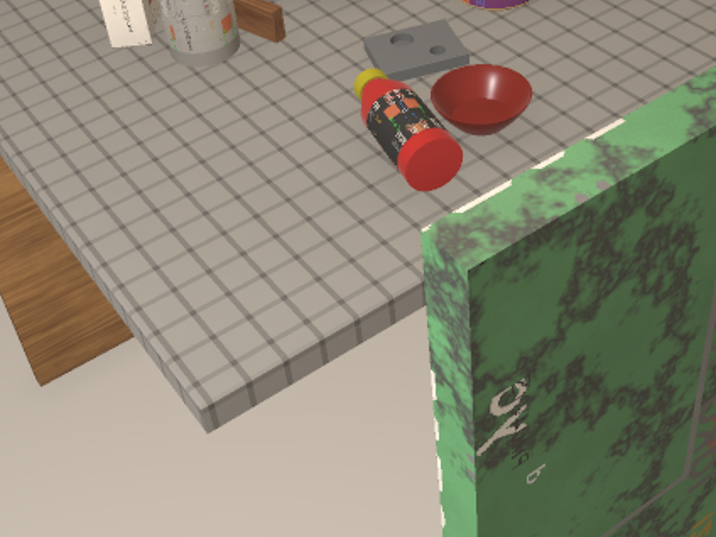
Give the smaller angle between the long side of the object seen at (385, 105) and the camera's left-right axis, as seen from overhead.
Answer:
67°
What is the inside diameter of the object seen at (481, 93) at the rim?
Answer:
0.080 m
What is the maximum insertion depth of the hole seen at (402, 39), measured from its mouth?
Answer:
0.008 m
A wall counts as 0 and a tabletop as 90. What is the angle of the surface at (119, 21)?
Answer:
0°
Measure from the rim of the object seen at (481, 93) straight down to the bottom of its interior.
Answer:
0.023 m
